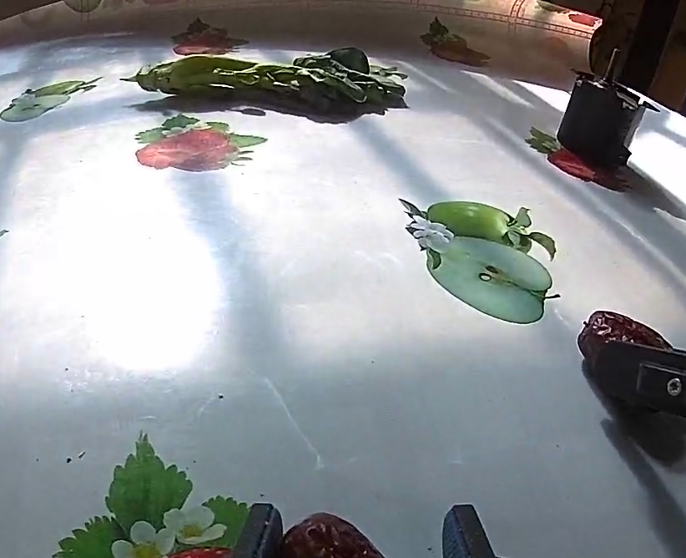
**Question:** Is the spot at <500, 422> nearer the camera than the spot at <646, 264> is? Yes or no?
**Answer:** Yes.

**Question:** Find the distance between the spot at <211, 499> and the camera. I need it in centimetres. Round it. Spell it out.
**Answer:** Twelve centimetres.

**Question:** Between the spot at <658, 78> and the spot at <500, 422>, what's the distance (centimetres)? Round it. Spell it out.
**Answer:** One hundred thirty-six centimetres.

**Question:** Estimate the distance between the camera and the spot at <360, 266>. I need it in centimetres. Round it. Spell it out.
**Answer:** Twenty-one centimetres.

**Question:** The spot at <361, 13> and the spot at <630, 58>: which is further from the camera?
**Answer:** The spot at <630, 58>.

**Question:** Estimate depth: the spot at <658, 78>. I need it in centimetres. Round it. Spell it out.
**Answer:** One hundred ten centimetres.

